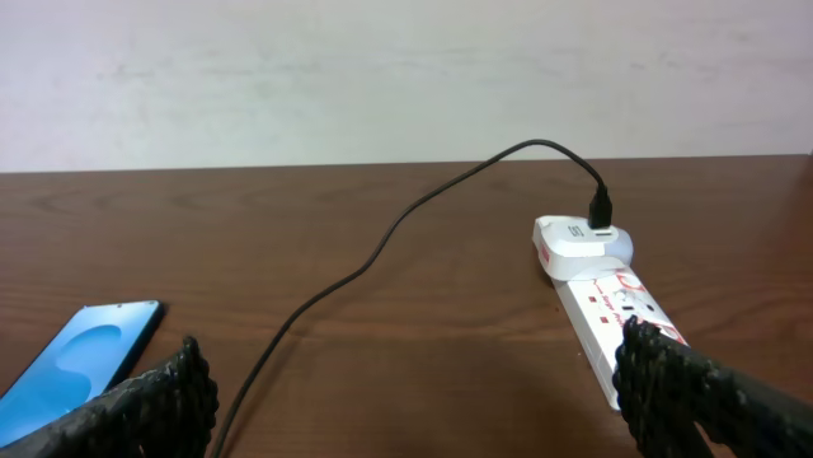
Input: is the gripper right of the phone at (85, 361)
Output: yes
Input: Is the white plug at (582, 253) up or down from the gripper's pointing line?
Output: down
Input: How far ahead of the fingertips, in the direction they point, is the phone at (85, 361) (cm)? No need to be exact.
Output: 16 cm
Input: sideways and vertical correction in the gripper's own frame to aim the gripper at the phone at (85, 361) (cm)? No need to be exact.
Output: left 24 cm, down 15 cm
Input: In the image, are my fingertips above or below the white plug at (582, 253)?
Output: below
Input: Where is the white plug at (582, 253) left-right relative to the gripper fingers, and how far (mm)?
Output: right 139 mm
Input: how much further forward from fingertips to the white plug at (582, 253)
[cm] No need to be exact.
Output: 21 cm
